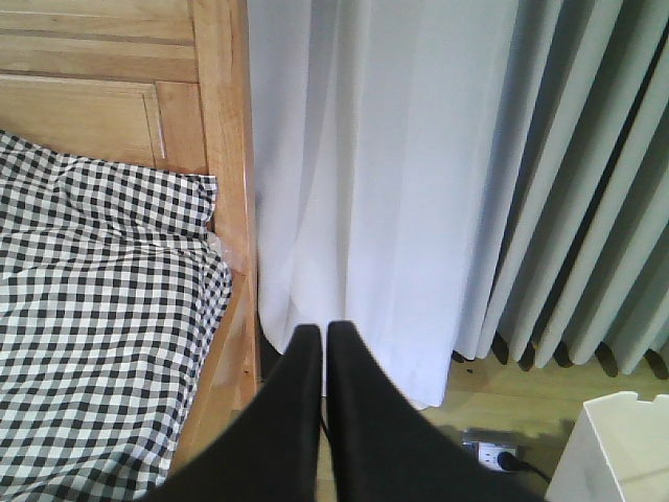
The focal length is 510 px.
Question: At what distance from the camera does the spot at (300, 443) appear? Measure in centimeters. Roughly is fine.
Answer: 7 centimeters

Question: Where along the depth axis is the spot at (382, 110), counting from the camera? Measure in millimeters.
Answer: 842 millimeters

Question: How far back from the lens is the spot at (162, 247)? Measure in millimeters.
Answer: 784 millimeters

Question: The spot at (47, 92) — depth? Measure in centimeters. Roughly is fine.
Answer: 79 centimeters

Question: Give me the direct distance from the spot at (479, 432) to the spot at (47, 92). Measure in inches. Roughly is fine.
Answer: 43 inches

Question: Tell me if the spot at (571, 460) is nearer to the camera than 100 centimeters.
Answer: Yes

